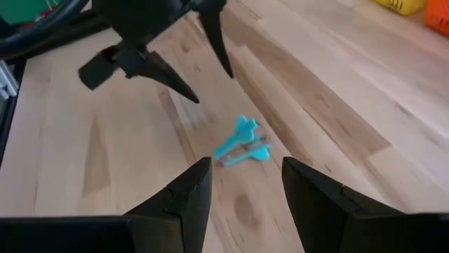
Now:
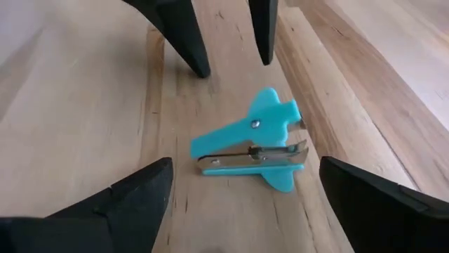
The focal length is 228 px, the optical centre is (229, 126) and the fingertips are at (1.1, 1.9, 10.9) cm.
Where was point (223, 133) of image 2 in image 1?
[228, 143]
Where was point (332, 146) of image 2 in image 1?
[284, 130]
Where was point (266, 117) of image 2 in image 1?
[242, 130]
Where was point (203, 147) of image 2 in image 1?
[221, 152]
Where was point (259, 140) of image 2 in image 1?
[244, 141]
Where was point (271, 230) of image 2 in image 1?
[264, 179]
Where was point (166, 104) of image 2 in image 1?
[191, 139]
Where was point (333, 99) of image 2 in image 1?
[279, 102]
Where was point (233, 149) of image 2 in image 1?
[234, 149]
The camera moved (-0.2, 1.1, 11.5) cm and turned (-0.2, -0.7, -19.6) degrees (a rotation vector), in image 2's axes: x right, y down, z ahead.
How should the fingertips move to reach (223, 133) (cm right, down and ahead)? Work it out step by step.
Match in image 1: (228, 143)
Lens distortion: small
Corrected for the turn = (228, 143) rotated by (0.2, 0.7, 19.6) degrees = (225, 141)
Shift in y = 141 - 133 = 8 px, too small to triangulate
Depth by eye ≈ 10.0 cm
Right of the camera = (x - centre x) × depth / focal length = (223 - 229) × 10.0 / 228 = -0.3 cm
Down from the camera = (y - centre y) × depth / focal length = (133 - 126) × 10.0 / 228 = 0.3 cm
From the fingertips = (right, down, depth) - fingertips = (-0.3, 0.3, 10.0) - (1.1, 1.9, 10.9) = (-1.4, -1.6, -0.9) cm
Between the fingers? maybe
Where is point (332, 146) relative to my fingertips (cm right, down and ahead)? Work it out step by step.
Match in image 1: (284, 130)
Lens distortion: small
Corrected for the turn = (284, 130) rotated by (0.2, 0.7, 19.6) degrees = (282, 148)
Shift in x = 282 - 332 = -50 px
Pixels from centre = 282 - 229 = 53 px
Depth = (focal length × move right - pixels from centre × move ahead) / shift = (228 × (-0.2) - 53 × 11.5) / (-50) = (-45.6 - 609.5) / (-50) = -655.1 / (-50) = 13.1 cm
Right of the camera = (x - centre x) × depth / focal length = (332 - 229) × 13.1 / 228 = 5.9 cm
Down from the camera = (y - centre y) × depth / focal length = (146 - 126) × 13.1 / 228 = 1.1 cm
From the fingertips = (right, down, depth) - fingertips = (5.9, 1.1, 13.1) - (1.1, 1.9, 10.9) = (4.8, -0.8, 2.2) cm
Between the fingers? no
